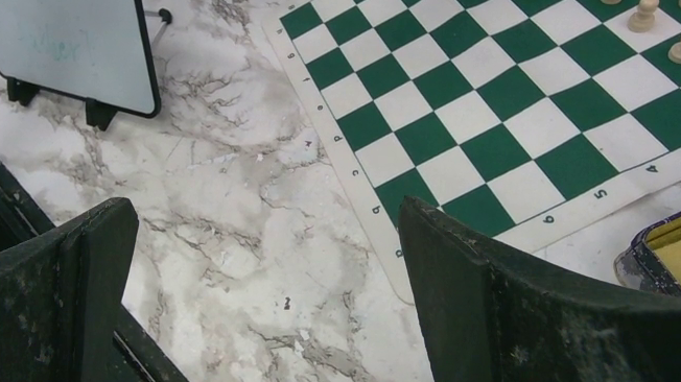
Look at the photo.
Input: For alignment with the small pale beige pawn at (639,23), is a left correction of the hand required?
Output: No
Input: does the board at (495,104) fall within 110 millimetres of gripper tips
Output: No
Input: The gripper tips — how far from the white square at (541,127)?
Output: 275 millimetres
